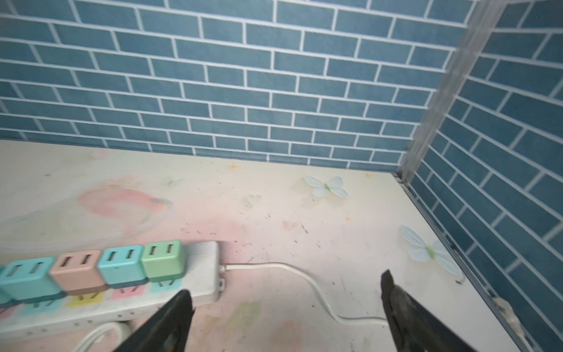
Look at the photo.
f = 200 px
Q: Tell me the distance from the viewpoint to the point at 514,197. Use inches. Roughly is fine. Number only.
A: 14
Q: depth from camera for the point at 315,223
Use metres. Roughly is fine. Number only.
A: 0.41
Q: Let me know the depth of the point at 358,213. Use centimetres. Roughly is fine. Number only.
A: 45
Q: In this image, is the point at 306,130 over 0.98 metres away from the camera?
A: No.
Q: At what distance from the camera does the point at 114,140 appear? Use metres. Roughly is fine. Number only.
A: 0.57
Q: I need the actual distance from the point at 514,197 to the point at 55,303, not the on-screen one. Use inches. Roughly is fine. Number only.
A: 27
